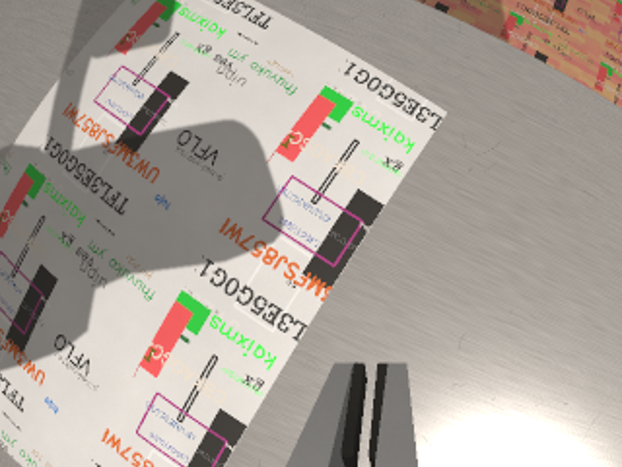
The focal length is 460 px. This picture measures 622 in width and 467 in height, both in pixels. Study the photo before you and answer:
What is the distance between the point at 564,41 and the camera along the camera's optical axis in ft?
3.737

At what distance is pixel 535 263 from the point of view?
21.3 cm

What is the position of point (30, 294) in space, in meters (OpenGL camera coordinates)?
(-0.160, -0.031, -0.225)

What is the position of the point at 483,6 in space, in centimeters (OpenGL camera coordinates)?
(47.2, 67.8, -116.9)

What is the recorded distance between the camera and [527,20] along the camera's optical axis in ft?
3.793

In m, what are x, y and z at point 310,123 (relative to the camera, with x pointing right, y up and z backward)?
(-0.002, 0.056, -0.232)

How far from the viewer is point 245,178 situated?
0.750ft

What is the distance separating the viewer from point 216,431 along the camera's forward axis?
0.682 feet

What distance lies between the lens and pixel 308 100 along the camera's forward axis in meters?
0.234

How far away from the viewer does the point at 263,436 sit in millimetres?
207

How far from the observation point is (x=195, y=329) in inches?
8.54

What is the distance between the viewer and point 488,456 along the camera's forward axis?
197 millimetres
